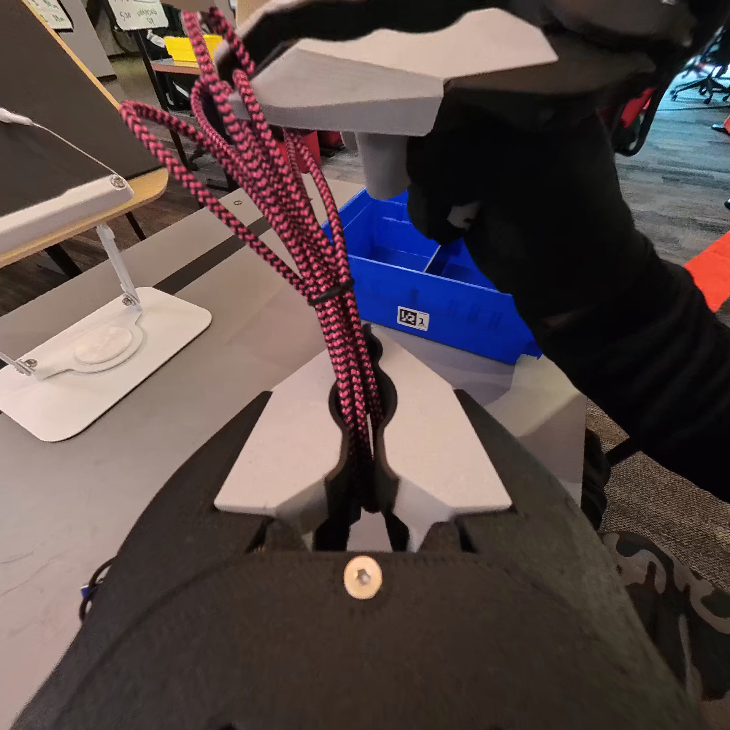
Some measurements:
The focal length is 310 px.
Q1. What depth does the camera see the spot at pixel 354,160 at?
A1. 285.7 centimetres

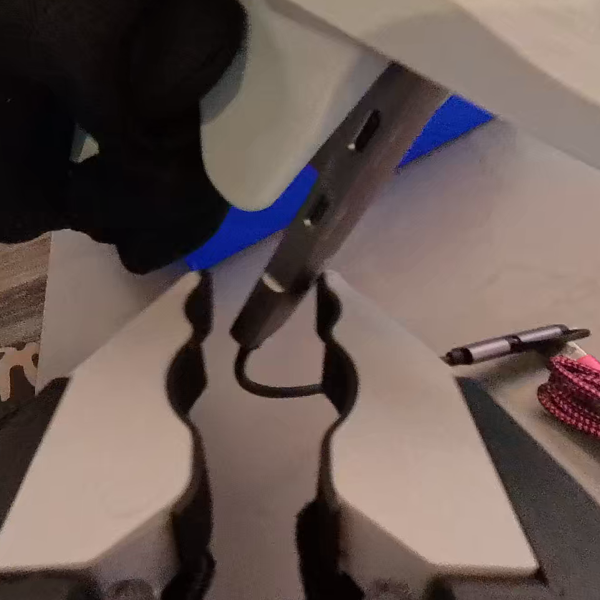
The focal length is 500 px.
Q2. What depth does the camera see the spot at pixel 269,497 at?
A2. 21.5 centimetres

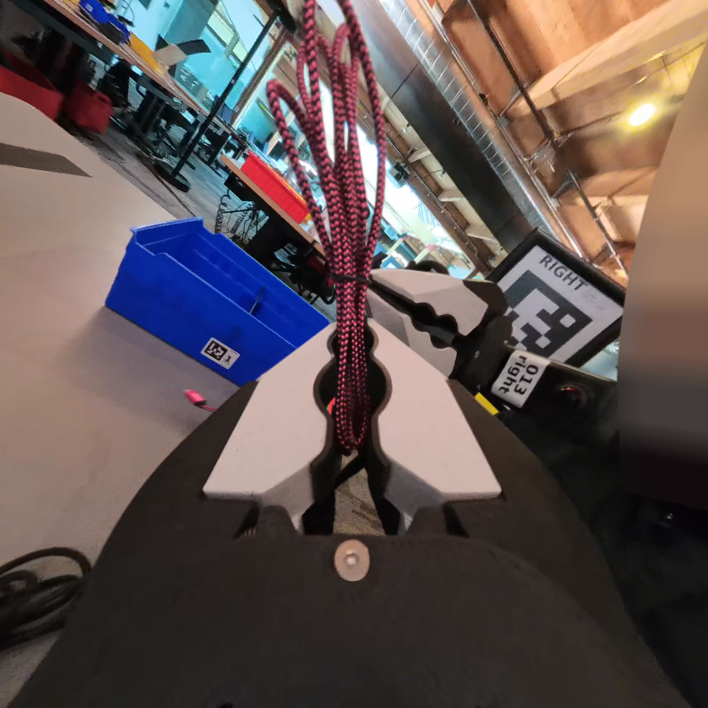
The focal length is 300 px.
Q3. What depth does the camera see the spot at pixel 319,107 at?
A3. 10.4 centimetres

